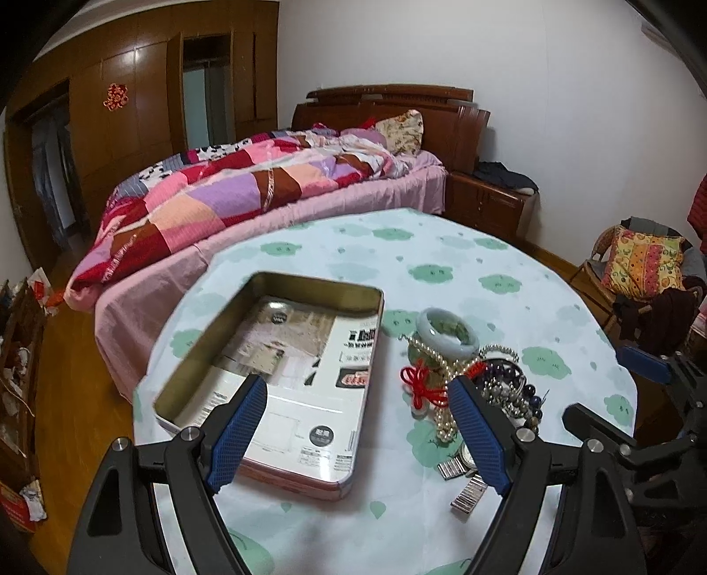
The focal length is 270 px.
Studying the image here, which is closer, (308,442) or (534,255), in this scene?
(308,442)

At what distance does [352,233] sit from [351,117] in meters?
2.078

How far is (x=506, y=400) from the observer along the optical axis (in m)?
0.205

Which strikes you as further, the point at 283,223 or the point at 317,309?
the point at 283,223

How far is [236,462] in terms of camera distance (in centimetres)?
7.5

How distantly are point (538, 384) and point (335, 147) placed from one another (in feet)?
5.186

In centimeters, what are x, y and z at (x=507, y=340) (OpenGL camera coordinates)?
(17.7, -4.1, -28.1)

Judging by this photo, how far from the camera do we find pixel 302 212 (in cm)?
97.1

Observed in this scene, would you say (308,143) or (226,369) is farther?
(308,143)

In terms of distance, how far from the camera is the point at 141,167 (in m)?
1.963

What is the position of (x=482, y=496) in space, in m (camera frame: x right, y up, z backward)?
(0.095, -0.144, -0.151)

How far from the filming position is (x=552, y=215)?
143.5 cm

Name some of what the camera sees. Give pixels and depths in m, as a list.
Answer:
- bed [265,194]: 0.897 m
- open tin [283,367]: 0.246 m

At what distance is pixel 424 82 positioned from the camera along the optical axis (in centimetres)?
154.1

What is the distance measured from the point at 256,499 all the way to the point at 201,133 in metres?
4.247

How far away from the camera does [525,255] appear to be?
1.377ft

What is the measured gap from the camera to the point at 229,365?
0.239m

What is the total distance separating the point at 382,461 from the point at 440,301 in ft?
0.696
